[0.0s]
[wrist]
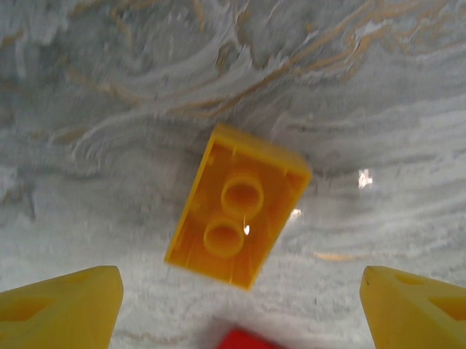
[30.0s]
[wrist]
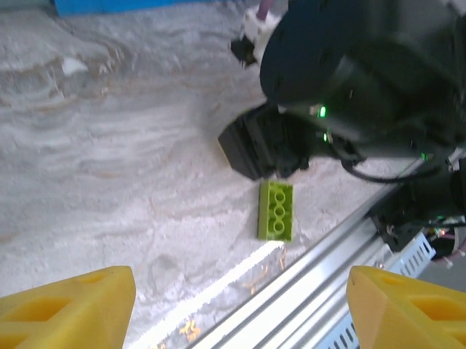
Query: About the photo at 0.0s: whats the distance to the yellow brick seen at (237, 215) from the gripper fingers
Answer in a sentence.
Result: Measured at the fingertips, my distance to the yellow brick seen at (237, 215) is 2.2cm.
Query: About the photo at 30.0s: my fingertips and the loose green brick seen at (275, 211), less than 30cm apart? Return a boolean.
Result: true
